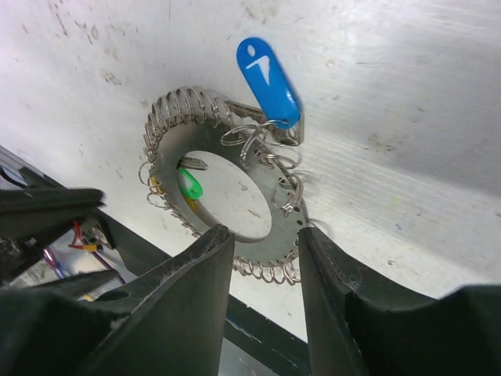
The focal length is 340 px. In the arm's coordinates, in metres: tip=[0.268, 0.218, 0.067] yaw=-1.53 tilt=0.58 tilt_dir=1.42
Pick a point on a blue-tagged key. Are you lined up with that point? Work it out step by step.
Blue-tagged key: pixel (258, 64)
Where the gripper would land: (324, 158)
Gap right in the picture ≈ -0.040 m
Gap up in the picture ≈ 0.044 m
Picture right, in the arm's axes = (cos(yaw), sin(yaw)) = (cos(-1.53), sin(-1.53)) = (0.041, -0.999)
Picture up, in the arm's axes = (-sin(yaw), cos(yaw)) = (0.999, 0.041)
Move = gap right × picture right + gap up × picture up = -0.040 × (0.041, -0.999) + 0.044 × (0.999, 0.041) = (0.042, 0.042) m
New position = tip + move = (0.268, 0.218) + (0.042, 0.042) = (0.310, 0.260) m
Length of the move = √(0.042² + 0.042²) = 0.059 m
Lined up (within 0.02 m)? 0.059 ≥ 0.02, so no
